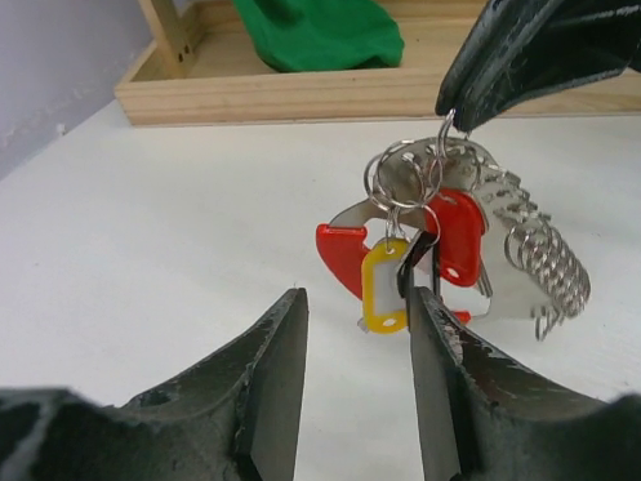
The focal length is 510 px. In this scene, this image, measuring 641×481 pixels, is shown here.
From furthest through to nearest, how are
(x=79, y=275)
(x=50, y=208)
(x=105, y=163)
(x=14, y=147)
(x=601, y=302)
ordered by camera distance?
(x=14, y=147), (x=105, y=163), (x=50, y=208), (x=79, y=275), (x=601, y=302)

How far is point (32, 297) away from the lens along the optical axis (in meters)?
0.448

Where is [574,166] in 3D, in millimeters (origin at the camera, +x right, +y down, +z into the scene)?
(229, -66, 433)

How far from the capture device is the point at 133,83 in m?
0.577

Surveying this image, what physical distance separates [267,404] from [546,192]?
39.7cm

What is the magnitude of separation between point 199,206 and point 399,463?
300mm

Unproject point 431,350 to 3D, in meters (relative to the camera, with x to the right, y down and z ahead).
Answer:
(0.022, 0.022, 0.100)

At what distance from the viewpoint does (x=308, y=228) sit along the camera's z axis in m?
0.442

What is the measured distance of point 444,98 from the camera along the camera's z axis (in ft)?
0.456

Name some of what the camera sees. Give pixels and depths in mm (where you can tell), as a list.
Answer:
- curved red band [338,257]
- keyring [525,234]
- yellow tag [386,288]: 178 mm
- red tag [461,234]: 170 mm

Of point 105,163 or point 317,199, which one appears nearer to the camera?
point 317,199

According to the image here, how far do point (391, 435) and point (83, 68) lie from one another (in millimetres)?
591

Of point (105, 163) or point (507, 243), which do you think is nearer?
point (507, 243)

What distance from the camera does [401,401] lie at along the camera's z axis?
1.053ft

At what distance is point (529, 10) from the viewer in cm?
12.9

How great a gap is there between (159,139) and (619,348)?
497 mm

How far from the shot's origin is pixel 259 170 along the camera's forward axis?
510 millimetres

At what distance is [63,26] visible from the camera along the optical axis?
0.619 m
